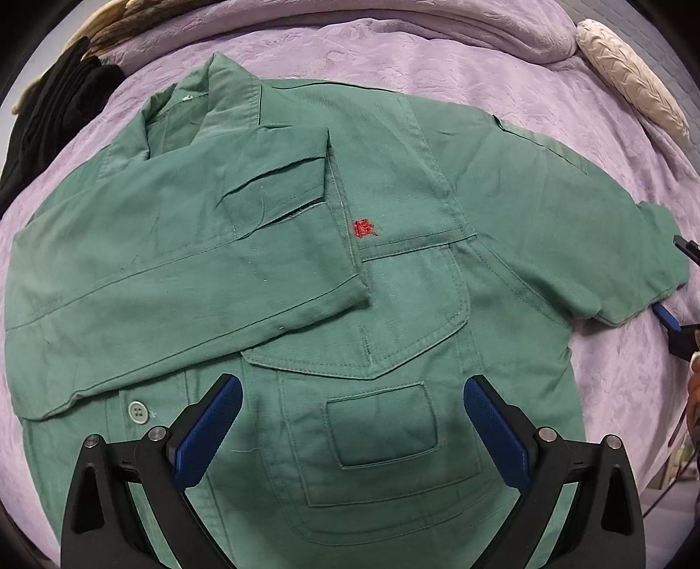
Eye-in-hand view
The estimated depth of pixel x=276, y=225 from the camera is 15.2 centimetres.
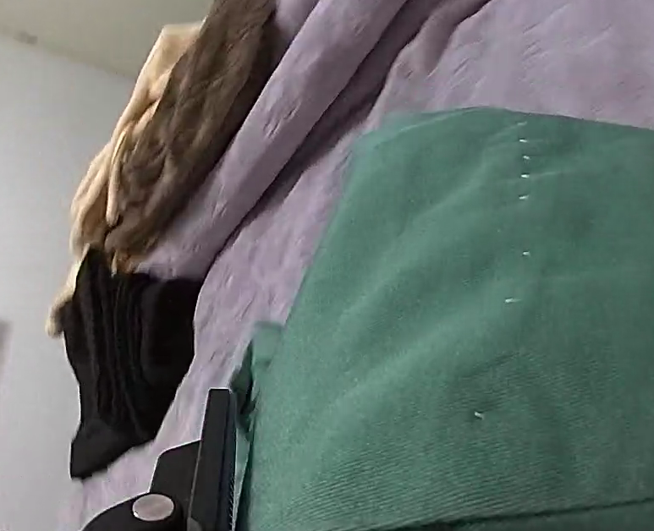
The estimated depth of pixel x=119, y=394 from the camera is 60.0 centimetres.
